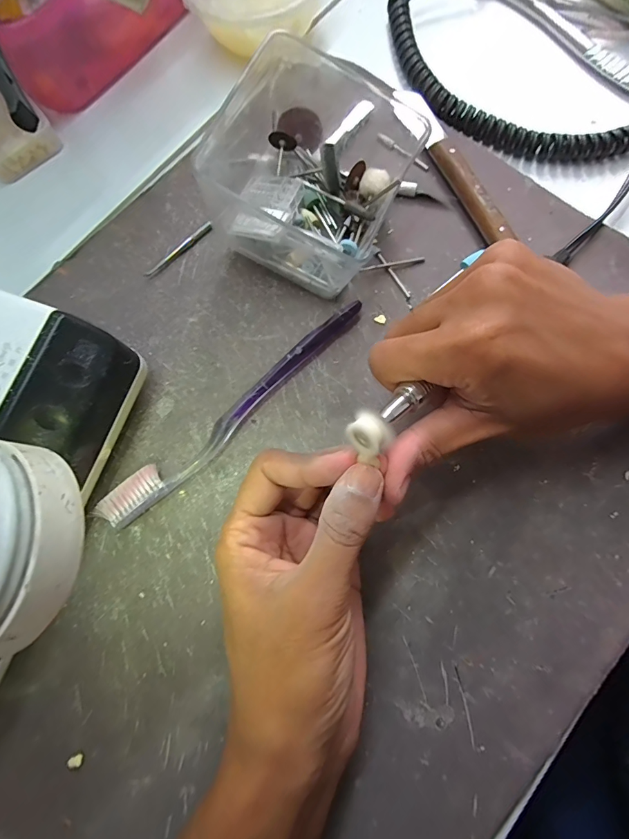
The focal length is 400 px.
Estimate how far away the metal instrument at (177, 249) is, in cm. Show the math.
Opposite edges: (147, 277), (211, 224)
Actual size parallel to the image plane ≈ 5.5 cm
Apparent size = sqrt((211 - 147)^2 + (277 - 224)^2) = 83 px
Depth = focal length * actual size / apparent size = 400 * 5.5 / 83 = 26.5 cm
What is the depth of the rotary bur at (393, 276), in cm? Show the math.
Opposite edges: (375, 250), (411, 300)
Actual size parallel to the image plane ≈ 3.9 cm
Apparent size = sqrt((411 - 375)^2 + (300 - 250)^2) = 62 px
Depth = focal length * actual size / apparent size = 400 * 3.9 / 62 = 25.2 cm
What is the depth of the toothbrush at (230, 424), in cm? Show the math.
Opposite edges: (103, 520), (358, 317)
Actual size parallel to the image plane ≈ 19.0 cm
Apparent size = sqrt((358 - 103)^2 + (520 - 317)^2) = 326 px
Depth = focal length * actual size / apparent size = 400 * 19.0 / 326 = 23.3 cm
